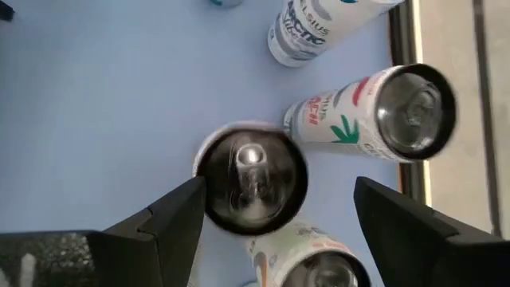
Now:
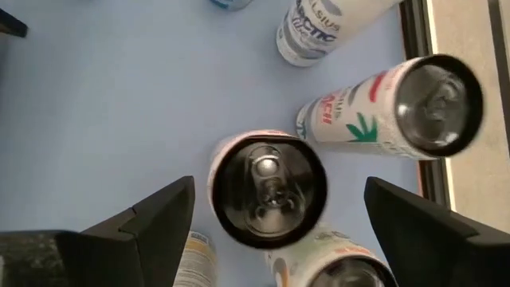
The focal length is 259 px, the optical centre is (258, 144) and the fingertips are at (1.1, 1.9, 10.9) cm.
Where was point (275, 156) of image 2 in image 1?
[259, 147]
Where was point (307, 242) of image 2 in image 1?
[287, 237]
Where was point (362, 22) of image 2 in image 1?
[351, 28]
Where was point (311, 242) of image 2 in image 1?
[290, 236]
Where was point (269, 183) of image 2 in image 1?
[252, 173]
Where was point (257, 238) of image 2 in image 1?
[238, 226]
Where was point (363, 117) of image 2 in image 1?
[346, 119]
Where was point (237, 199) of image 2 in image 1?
[220, 188]
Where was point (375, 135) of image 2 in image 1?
[357, 137]
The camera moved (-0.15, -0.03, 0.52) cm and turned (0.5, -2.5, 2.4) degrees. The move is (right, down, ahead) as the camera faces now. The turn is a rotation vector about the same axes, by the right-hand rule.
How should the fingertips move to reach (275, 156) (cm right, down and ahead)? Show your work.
Same point in image 1: (259, 147)
Lens distortion: small
With the camera's turn undone = (259, 147) rotated by (-0.5, 2.5, -2.4) degrees = (270, 149)
Parallax in y = 149 - 156 = -7 px, too small to triangulate
Depth by eye: about 11.8 cm
Right of the camera = (x - centre x) * depth / focal length = (275 - 258) * 11.8 / 259 = 0.8 cm
Down from the camera = (y - centre y) * depth / focal length = (156 - 144) * 11.8 / 259 = 0.5 cm
Offset = (right, down, depth) - fingertips = (0.8, 0.5, 11.8) - (1.1, 1.9, 10.9) = (-0.3, -1.4, 0.9) cm
If I closed now, would that point be between the fingertips? maybe
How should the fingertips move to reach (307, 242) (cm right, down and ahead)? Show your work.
Same point in image 1: (287, 237)
Lens distortion: small
With the camera's turn undone = (287, 237) rotated by (-0.5, 2.5, -2.4) degrees = (303, 239)
Parallax in x = 303 - 307 = -4 px, too small to triangulate
Depth by eye: about 14.9 cm
Right of the camera = (x - centre x) * depth / focal length = (307 - 258) * 14.9 / 259 = 2.8 cm
Down from the camera = (y - centre y) * depth / focal length = (242 - 144) * 14.9 / 259 = 5.6 cm
Offset = (right, down, depth) - fingertips = (2.8, 5.6, 14.9) - (1.1, 1.9, 10.9) = (1.7, 3.7, 4.0) cm
If I closed now, would that point be between the fingertips? no
